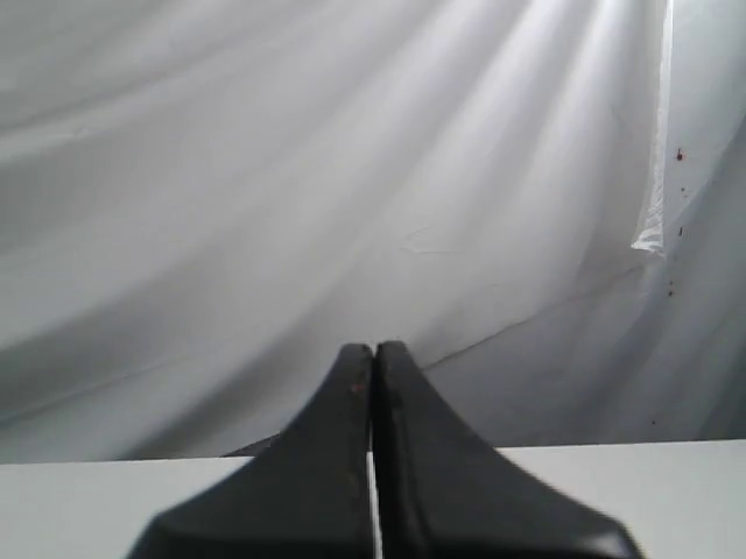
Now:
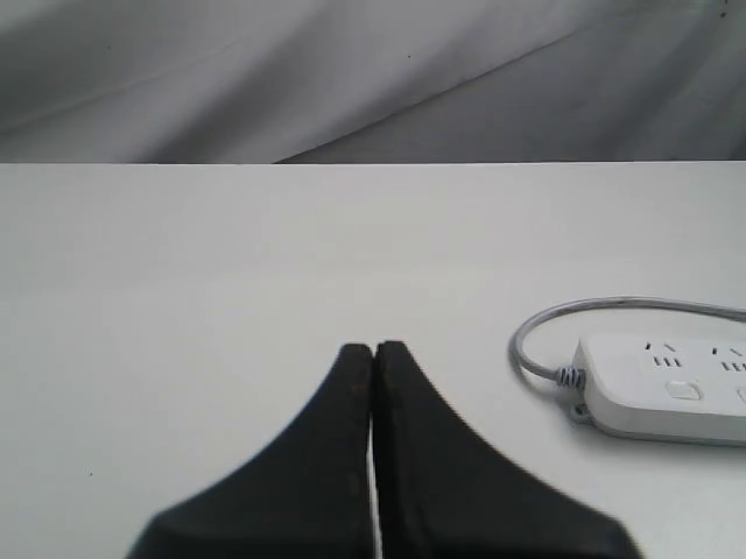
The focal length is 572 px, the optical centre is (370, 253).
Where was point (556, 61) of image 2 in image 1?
[530, 335]
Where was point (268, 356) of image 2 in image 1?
out of view
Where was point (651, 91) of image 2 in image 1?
[620, 359]
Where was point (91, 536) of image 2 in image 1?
out of view
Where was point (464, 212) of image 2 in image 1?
hidden
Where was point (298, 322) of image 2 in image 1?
out of view
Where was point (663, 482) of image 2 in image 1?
out of view
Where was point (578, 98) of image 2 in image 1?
[555, 366]
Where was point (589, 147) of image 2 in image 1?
[572, 410]
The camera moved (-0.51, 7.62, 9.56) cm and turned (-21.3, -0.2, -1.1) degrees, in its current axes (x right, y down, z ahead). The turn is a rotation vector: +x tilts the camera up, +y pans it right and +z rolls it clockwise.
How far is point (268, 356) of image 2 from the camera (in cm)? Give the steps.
Same point in image 1: out of view, so can't triangulate
Depth ≈ 39.2 cm
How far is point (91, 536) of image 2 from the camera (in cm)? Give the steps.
Same point in image 1: out of view, so can't triangulate
Depth ≈ 27.9 cm
